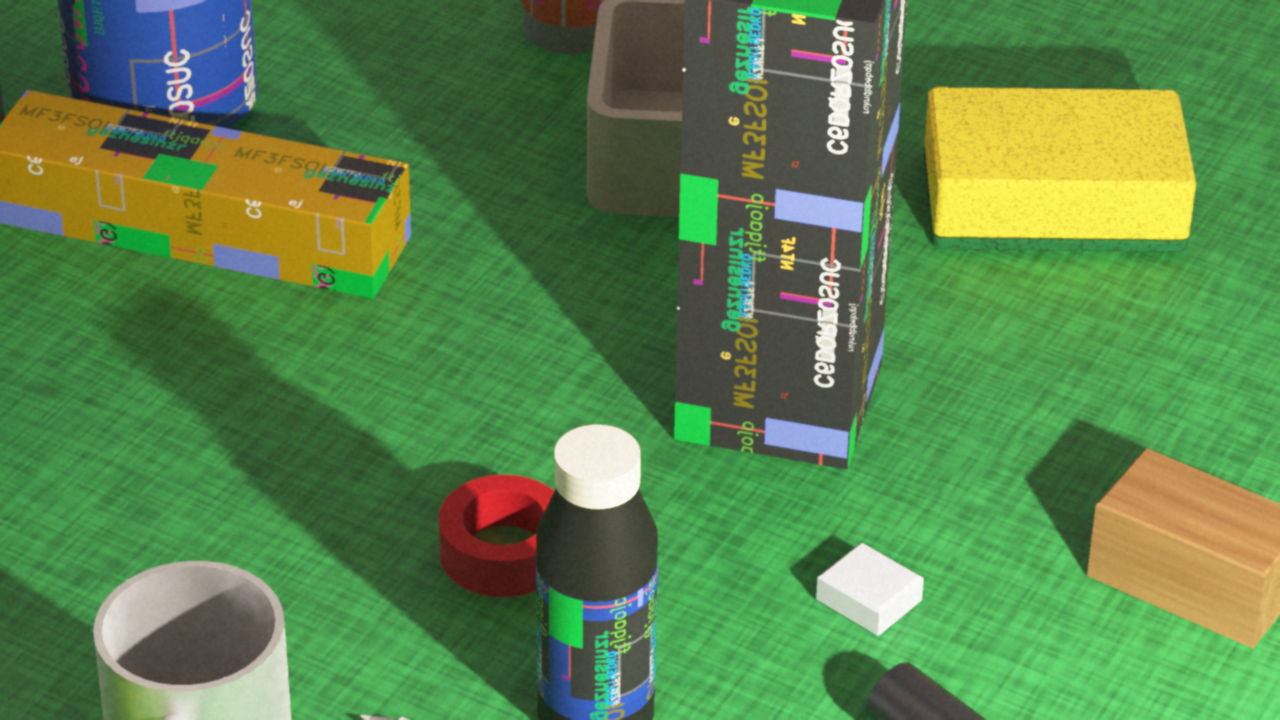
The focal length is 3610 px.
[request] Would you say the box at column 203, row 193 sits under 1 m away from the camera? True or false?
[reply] False
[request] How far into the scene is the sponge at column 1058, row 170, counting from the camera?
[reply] Roughly 1.55 m.
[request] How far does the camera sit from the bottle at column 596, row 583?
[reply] Maybe 1.28 m.
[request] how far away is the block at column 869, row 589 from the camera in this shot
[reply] I'd estimate 1.38 m.
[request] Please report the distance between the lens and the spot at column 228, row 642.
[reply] Looks like 1.30 m.
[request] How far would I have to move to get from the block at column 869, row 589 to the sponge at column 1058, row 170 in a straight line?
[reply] roughly 0.26 m
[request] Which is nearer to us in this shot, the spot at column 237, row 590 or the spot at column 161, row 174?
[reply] That's the spot at column 237, row 590.
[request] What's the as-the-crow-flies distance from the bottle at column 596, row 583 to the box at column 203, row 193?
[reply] ~0.34 m
